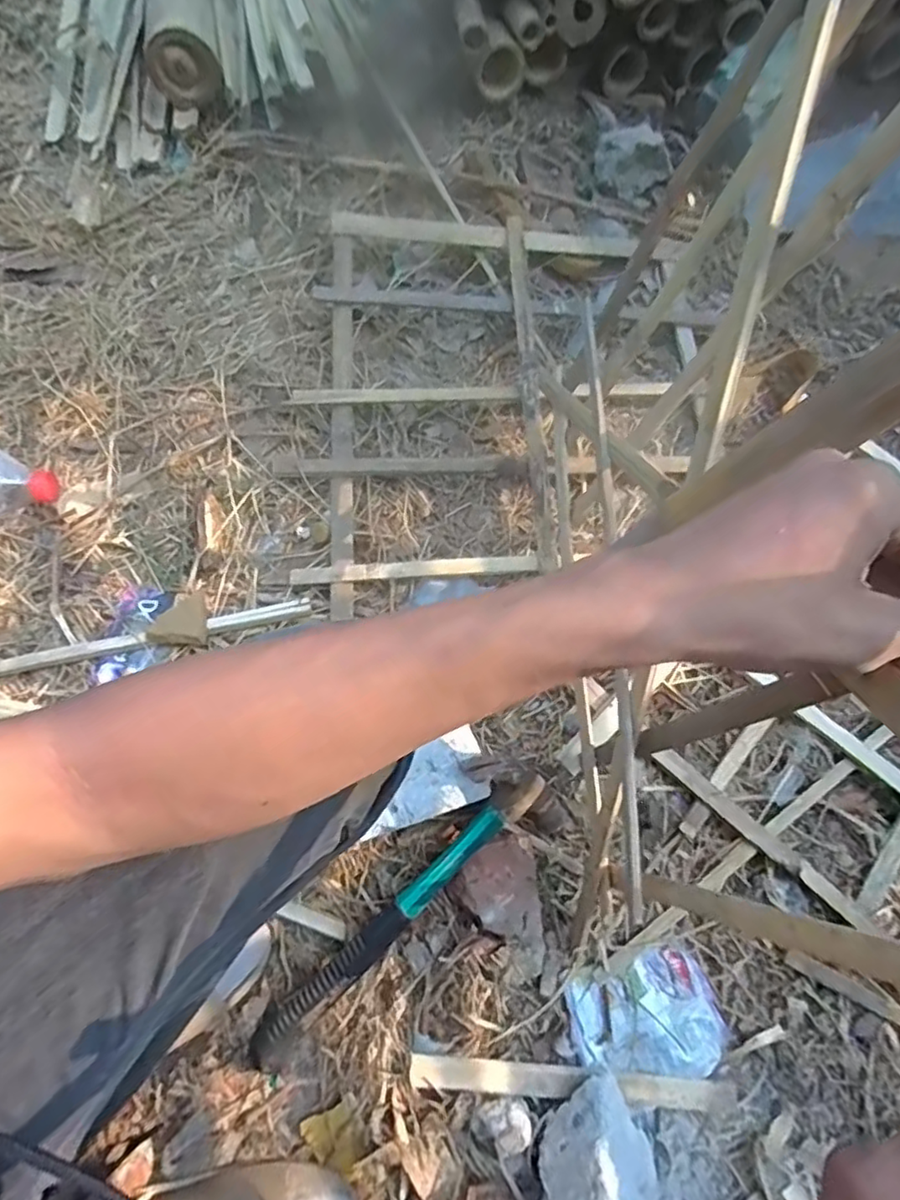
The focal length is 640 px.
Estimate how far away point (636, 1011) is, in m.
0.56
